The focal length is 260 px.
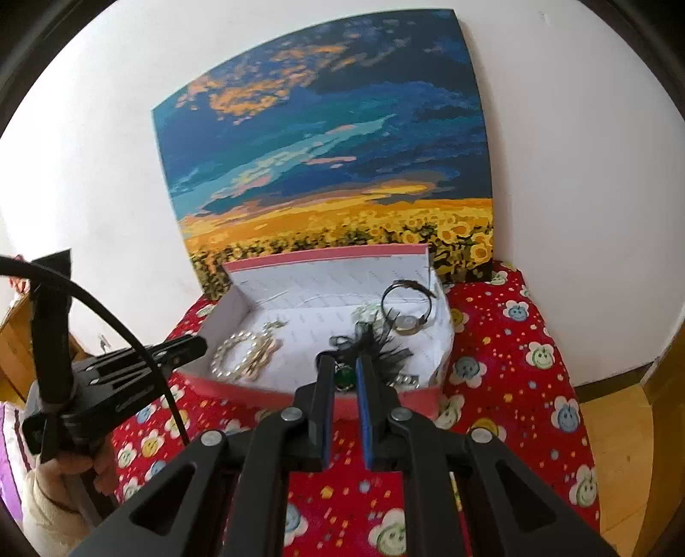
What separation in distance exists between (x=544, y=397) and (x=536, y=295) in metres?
0.27

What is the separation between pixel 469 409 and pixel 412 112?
1.053 feet

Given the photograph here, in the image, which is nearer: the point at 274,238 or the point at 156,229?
the point at 274,238

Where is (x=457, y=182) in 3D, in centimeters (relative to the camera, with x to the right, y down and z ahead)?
(14.0, -14.1, 28.0)

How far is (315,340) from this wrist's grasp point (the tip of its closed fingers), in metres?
0.19

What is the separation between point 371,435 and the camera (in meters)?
0.07

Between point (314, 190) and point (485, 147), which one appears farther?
point (314, 190)

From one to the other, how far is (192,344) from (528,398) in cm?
30.5

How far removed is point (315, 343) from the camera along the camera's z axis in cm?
30.8

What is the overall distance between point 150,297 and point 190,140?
1.637 feet

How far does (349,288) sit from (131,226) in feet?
1.90

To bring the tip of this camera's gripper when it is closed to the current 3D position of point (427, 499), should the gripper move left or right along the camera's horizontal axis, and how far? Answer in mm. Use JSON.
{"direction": "right", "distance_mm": 18}

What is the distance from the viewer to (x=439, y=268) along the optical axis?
34.3 cm

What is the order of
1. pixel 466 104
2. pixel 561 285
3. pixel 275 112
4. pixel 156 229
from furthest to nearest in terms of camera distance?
pixel 156 229
pixel 561 285
pixel 275 112
pixel 466 104

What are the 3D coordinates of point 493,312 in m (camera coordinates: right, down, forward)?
(0.182, 0.019, 0.281)

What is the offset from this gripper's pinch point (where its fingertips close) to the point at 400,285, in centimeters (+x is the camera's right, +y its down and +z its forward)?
(5.6, -4.8, 13.0)

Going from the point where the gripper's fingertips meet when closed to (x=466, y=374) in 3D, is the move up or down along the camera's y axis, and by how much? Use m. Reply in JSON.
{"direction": "down", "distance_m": 0.038}

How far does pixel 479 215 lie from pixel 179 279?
0.62 metres

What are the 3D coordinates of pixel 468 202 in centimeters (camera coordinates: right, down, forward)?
(15.7, -11.8, 29.0)

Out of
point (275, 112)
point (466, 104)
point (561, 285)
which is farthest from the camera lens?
point (561, 285)

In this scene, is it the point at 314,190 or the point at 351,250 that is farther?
the point at 314,190

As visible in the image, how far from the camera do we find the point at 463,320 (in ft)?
0.94

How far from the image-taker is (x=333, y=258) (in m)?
0.31

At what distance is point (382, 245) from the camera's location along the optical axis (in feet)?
0.92

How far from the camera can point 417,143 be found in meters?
0.27

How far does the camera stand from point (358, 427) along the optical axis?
0.21 m

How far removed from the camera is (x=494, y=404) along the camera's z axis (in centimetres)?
19.3
